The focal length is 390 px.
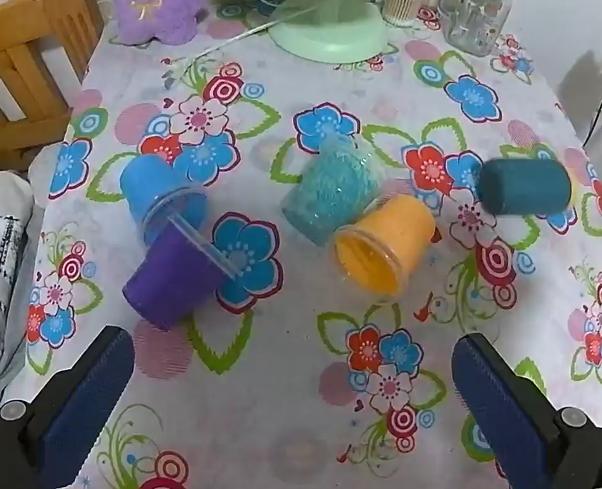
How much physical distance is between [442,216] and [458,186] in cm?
4.6

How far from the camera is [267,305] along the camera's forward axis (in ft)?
1.09

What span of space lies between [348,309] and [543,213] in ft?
0.77

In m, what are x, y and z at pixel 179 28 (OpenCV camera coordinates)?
(-0.165, -0.294, 0.445)

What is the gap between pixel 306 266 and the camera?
349 mm

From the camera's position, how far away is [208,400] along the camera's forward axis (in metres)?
0.30

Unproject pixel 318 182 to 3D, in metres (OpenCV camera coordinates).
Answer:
(0.014, -0.052, 0.318)

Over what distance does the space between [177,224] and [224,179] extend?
0.365 feet

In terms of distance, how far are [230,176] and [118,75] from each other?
0.24 m

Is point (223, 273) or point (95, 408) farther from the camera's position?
point (223, 273)

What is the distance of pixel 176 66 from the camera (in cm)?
44.8

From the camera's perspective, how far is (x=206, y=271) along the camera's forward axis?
0.28 m

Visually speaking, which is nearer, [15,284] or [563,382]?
[563,382]

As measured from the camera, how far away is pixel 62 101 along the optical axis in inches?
24.24

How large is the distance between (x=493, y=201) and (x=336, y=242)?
0.575ft

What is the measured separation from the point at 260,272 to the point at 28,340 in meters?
0.24

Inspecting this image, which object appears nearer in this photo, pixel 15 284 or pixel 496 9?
pixel 496 9

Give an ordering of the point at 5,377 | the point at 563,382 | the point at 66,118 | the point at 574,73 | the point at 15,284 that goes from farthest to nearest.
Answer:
1. the point at 574,73
2. the point at 66,118
3. the point at 15,284
4. the point at 5,377
5. the point at 563,382

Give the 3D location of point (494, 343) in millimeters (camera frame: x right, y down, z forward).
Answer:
(184, 97, 325)

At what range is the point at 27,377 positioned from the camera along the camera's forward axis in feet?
0.93

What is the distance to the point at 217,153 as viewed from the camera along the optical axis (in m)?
0.40

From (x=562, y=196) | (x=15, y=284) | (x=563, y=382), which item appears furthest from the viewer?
(x=15, y=284)

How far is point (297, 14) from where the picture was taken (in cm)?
45.0
